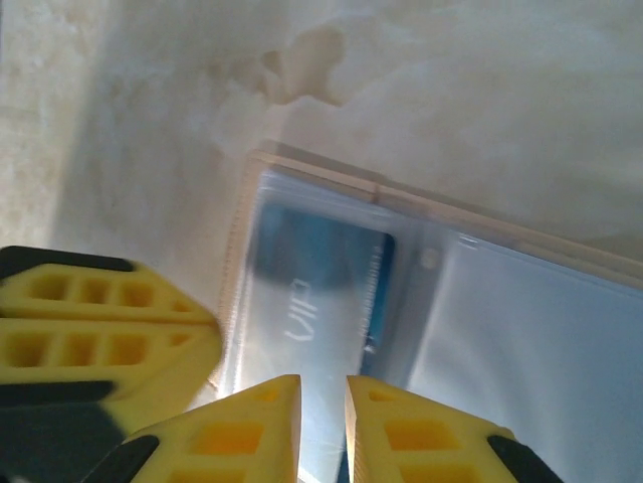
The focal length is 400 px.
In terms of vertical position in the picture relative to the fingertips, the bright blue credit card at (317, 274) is further up.
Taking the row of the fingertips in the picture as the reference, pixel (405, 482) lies below it.
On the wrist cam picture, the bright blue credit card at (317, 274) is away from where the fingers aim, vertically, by 0.007 meters up.
